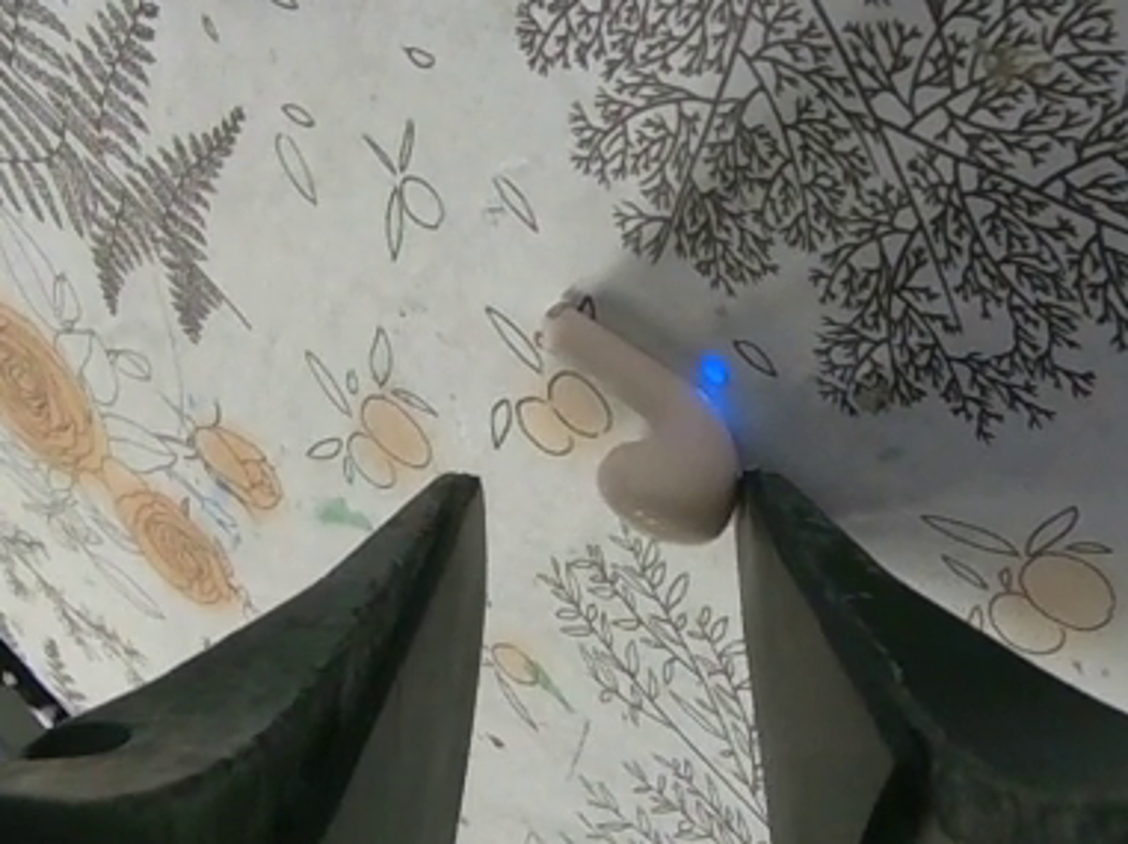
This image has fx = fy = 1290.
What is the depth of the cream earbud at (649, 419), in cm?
16.4
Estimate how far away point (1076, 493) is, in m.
0.13
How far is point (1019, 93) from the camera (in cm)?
11.0
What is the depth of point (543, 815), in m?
0.22
